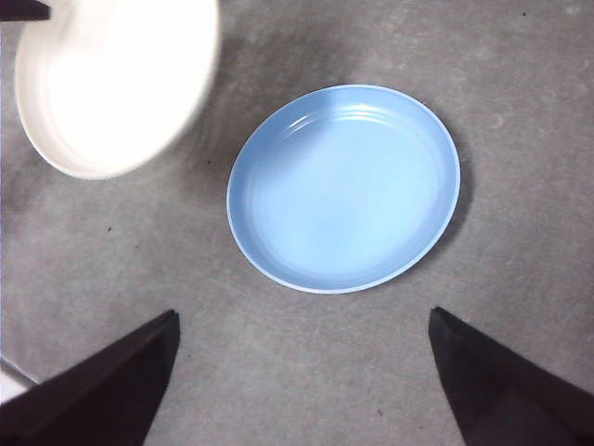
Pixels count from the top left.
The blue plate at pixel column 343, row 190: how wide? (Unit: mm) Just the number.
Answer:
196
